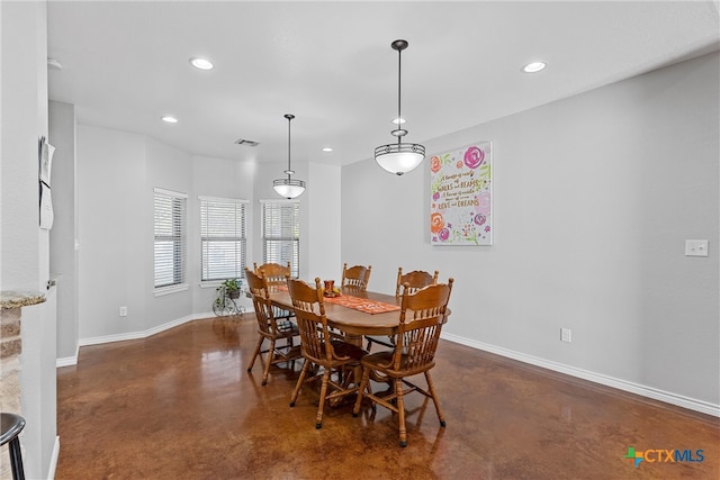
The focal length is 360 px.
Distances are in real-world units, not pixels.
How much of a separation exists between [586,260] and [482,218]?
3.80 ft

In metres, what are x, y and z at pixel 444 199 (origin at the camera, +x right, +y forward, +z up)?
(1.07, 4.53, 0.51)

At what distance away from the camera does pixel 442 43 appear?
2.45 m

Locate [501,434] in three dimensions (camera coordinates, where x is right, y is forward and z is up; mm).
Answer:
(933, 2371, -1286)

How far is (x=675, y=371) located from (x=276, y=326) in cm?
324

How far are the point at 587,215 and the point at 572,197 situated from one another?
0.75ft

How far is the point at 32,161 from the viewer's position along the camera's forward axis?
5.05 ft

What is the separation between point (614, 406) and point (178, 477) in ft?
10.1

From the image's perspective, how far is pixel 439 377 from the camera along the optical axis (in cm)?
333

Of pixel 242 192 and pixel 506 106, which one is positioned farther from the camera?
pixel 242 192

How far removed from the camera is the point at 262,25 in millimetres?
2268

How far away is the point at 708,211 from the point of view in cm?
265

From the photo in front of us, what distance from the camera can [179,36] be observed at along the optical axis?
238 centimetres

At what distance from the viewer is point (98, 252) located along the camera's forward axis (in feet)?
14.5

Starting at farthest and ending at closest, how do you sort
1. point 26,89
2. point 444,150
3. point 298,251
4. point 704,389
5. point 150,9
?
point 298,251 → point 444,150 → point 704,389 → point 150,9 → point 26,89

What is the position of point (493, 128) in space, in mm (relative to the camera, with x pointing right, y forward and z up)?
(1516, 4082, 1267)

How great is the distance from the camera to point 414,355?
91.6 inches

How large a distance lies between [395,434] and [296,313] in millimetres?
1048

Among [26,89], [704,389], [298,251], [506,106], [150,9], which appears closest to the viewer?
[26,89]

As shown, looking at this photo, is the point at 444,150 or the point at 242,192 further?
the point at 242,192

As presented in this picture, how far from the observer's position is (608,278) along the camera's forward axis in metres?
3.19

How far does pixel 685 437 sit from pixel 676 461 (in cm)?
33

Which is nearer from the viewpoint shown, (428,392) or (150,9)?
(150,9)
